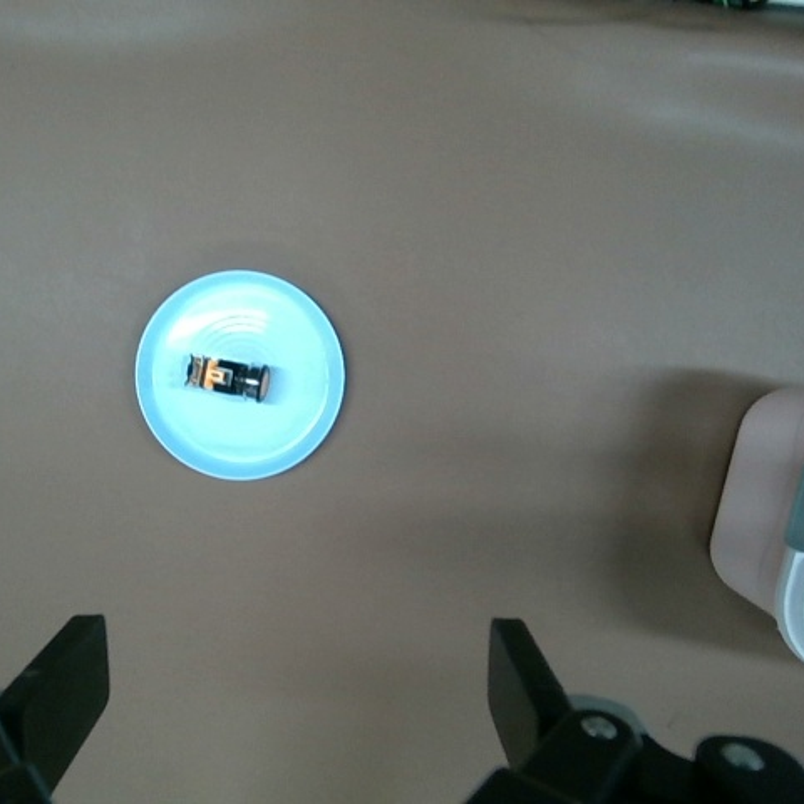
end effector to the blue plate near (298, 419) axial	43.2 centimetres
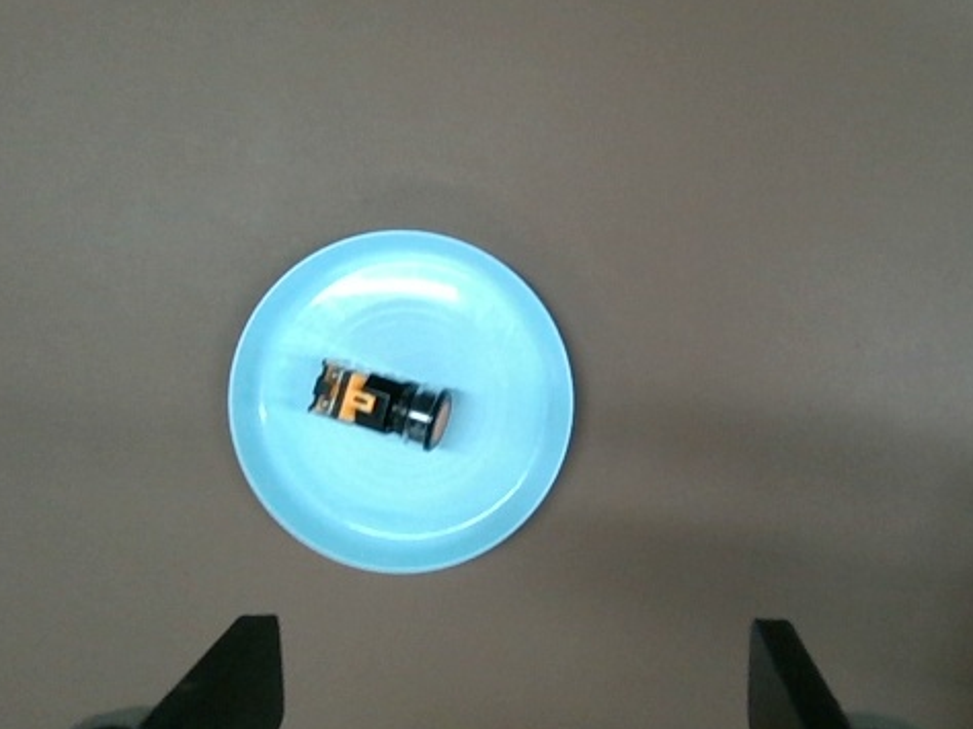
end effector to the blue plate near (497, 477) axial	28.0 centimetres
